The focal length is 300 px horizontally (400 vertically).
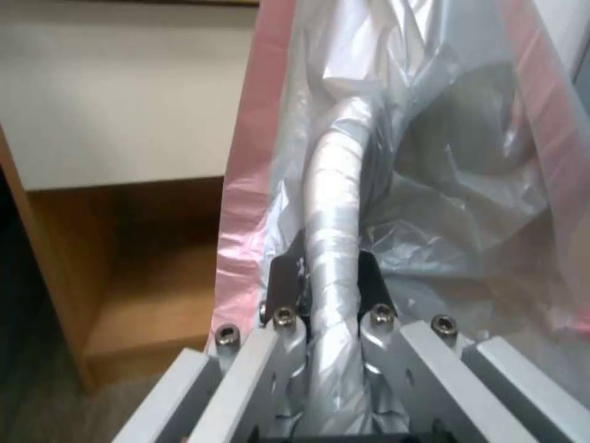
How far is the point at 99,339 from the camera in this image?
1.548ft

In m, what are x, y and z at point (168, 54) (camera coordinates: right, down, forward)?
(-0.136, -0.136, 0.318)

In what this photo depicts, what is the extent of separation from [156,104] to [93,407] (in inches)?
14.80

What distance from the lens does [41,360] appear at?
50.1 centimetres

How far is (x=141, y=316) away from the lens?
1.681 ft

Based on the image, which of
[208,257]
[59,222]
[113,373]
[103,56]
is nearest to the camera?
[103,56]

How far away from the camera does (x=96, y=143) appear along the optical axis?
0.336m

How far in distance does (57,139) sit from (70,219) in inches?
5.42

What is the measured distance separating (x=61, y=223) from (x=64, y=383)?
0.709 ft

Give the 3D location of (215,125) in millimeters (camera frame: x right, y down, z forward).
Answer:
(-96, -90, 360)

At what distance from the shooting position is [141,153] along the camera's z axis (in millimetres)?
352

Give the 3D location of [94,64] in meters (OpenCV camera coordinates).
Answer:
(-0.208, -0.124, 0.307)

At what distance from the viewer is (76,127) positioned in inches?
12.82

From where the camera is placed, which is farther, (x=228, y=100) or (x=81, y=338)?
(x=81, y=338)

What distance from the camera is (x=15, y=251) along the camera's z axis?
0.497m

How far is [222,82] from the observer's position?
34.2 cm

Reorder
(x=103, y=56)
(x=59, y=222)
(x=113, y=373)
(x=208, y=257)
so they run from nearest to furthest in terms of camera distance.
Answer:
(x=103, y=56)
(x=59, y=222)
(x=113, y=373)
(x=208, y=257)

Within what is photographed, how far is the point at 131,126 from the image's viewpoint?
339mm

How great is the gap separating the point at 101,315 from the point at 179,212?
0.253m

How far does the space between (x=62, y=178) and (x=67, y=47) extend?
11.1cm

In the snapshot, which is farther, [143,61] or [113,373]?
[113,373]

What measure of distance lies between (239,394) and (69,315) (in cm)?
46.8

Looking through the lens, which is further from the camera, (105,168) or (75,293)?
(75,293)
